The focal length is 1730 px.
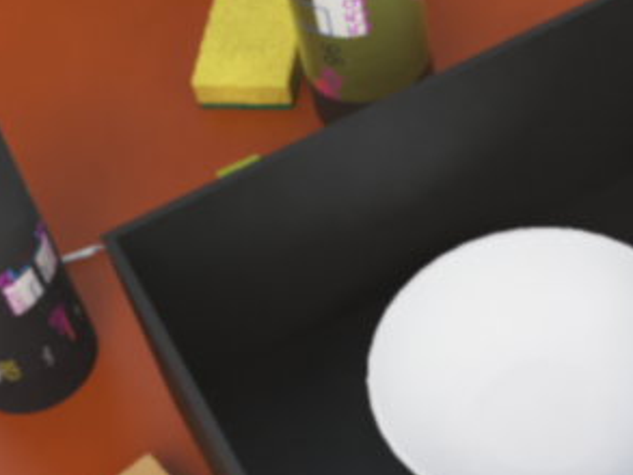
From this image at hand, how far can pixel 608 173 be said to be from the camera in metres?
1.12

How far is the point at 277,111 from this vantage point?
1220 millimetres

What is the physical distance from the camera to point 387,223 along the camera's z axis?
105.0 cm

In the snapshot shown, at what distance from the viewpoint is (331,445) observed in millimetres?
1042

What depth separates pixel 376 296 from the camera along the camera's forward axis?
3.599 ft
